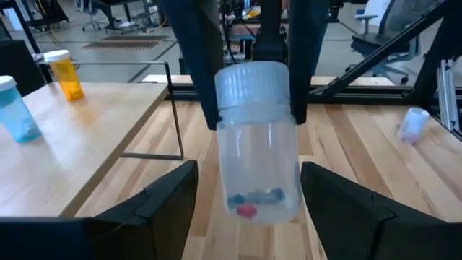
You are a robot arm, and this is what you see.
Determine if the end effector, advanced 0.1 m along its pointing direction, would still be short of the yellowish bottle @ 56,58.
yep
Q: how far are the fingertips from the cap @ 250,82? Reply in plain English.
Approximately 0.042 m.
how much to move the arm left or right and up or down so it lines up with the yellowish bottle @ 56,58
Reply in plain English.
Jog 0.225 m left and 0.044 m up.
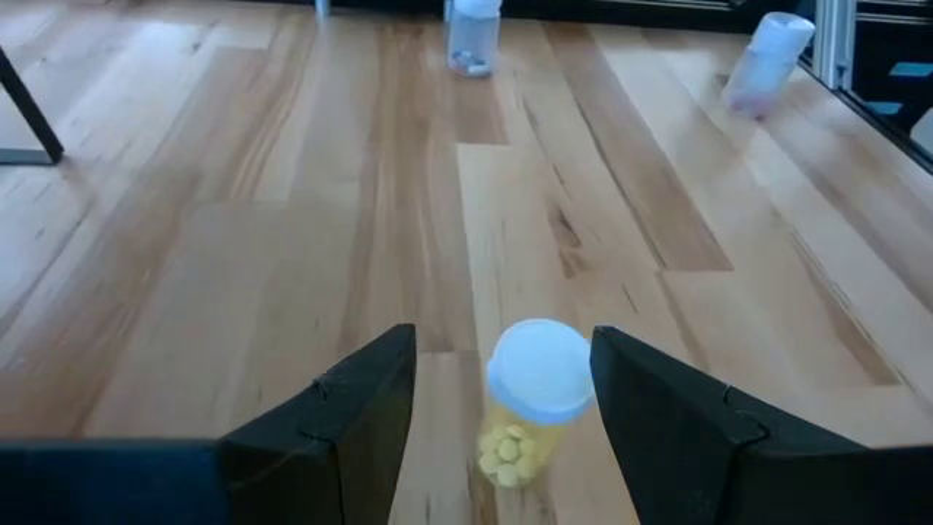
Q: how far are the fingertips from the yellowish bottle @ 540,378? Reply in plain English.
Approximately 0.011 m.
